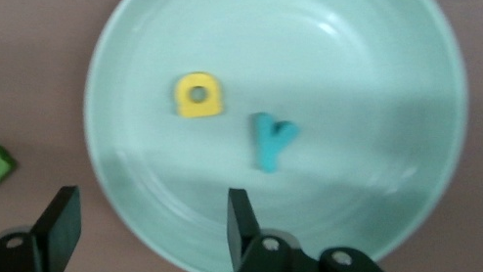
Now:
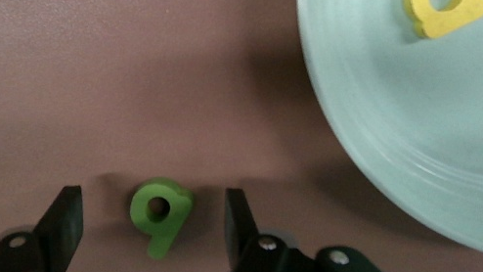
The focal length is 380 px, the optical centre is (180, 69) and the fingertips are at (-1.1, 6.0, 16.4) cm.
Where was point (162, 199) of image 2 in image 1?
out of view
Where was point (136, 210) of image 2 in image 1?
out of view
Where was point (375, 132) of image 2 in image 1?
[131, 162]
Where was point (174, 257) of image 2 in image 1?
out of view
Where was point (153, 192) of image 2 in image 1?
out of view
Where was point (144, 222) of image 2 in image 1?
out of view
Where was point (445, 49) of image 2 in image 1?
[191, 126]
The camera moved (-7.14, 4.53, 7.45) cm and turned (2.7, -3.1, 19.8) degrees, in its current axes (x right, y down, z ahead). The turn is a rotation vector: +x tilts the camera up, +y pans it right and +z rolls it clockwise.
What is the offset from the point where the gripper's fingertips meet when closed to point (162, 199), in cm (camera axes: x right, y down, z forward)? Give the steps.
In image 1: out of view, so can't triangulate
Estimated depth: about 16.7 cm
Right of the camera = (x - centre x) * depth / focal length = (162 - 180) * 16.7 / 380 = -0.8 cm
Down from the camera = (y - centre y) * depth / focal length = (199 - 69) * 16.7 / 380 = 5.7 cm
From the fingertips = (right, down, depth) - fingertips = (-0.8, 5.7, 16.7) - (-1.1, 6.0, 16.4) = (0.3, -0.3, 0.3) cm
Would closing now pinch that exact spot? yes
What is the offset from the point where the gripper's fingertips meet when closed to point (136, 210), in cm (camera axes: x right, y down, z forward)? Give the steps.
In image 1: out of view, so can't triangulate
Estimated depth: about 16.2 cm
Right of the camera = (x - centre x) * depth / focal length = (136 - 180) * 16.2 / 380 = -1.9 cm
Down from the camera = (y - centre y) * depth / focal length = (210 - 69) * 16.2 / 380 = 6.0 cm
From the fingertips = (right, down, depth) - fingertips = (-1.9, 6.0, 16.2) - (-1.1, 6.0, 16.4) = (-0.8, 0.0, -0.2) cm
Would closing now pinch that exact spot? yes
